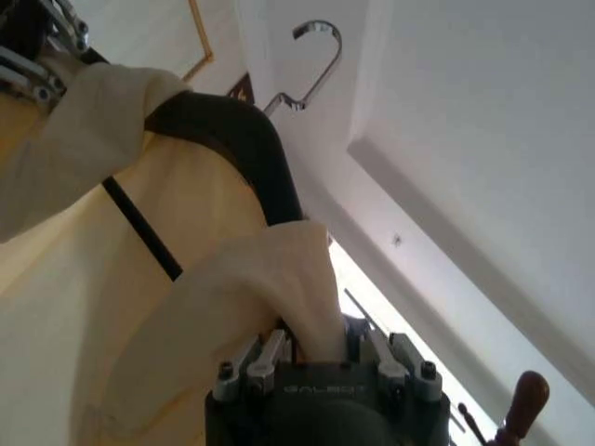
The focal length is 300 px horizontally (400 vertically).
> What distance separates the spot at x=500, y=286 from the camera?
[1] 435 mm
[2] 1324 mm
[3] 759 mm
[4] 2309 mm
[4]
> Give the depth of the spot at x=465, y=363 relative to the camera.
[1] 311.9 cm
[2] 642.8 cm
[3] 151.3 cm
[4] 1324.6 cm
[1]
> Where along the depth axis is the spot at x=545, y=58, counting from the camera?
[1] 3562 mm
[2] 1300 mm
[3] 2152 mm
[2]
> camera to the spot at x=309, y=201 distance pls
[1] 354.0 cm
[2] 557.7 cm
[1]
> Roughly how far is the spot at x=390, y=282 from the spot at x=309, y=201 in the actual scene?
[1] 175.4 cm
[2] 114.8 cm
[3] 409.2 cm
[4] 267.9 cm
[2]
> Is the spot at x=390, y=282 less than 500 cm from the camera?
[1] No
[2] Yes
[2]
